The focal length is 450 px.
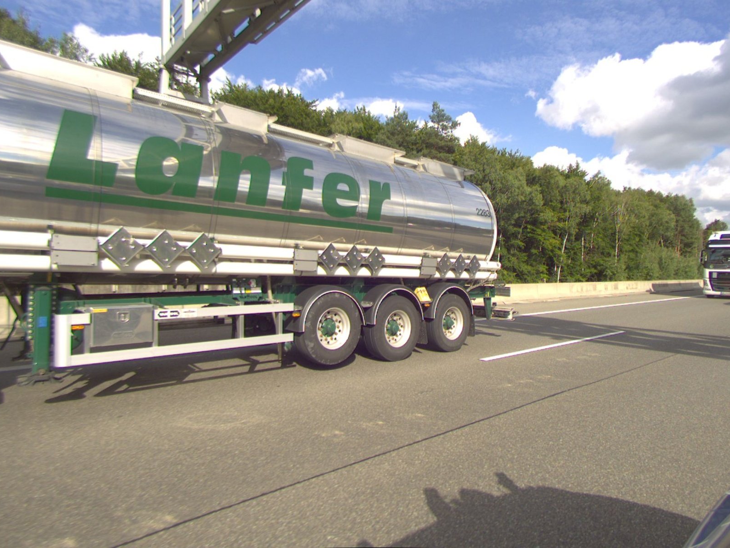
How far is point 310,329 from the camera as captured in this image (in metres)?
6.37

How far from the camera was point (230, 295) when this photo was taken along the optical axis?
25.2 ft

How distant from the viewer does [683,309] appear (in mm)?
17409

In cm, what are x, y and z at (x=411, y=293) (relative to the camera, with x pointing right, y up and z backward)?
(86, -34, -824)

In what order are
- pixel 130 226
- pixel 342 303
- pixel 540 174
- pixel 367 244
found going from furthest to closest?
pixel 540 174, pixel 367 244, pixel 342 303, pixel 130 226

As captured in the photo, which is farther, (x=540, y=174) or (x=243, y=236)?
(x=540, y=174)

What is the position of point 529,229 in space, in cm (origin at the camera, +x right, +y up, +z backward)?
(2240, 580, -6084)

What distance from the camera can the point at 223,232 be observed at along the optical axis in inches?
227

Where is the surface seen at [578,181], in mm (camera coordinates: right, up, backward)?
(29636, 12301, -62068)

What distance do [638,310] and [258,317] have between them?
14.9m

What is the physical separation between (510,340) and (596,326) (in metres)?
3.70

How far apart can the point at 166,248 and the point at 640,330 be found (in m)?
10.9

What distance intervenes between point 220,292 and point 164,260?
82.9 inches

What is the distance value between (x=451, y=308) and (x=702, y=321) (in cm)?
979

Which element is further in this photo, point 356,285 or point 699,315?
point 699,315

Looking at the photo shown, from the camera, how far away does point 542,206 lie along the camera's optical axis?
57.9 meters

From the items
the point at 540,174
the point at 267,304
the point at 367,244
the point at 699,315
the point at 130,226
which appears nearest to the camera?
the point at 130,226

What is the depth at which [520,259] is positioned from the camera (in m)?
58.8

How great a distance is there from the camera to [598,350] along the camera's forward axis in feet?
27.4

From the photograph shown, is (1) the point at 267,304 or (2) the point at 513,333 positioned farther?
(2) the point at 513,333

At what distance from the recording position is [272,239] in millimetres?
6243

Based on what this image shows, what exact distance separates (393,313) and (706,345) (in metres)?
6.63

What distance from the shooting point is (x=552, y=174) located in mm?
58749
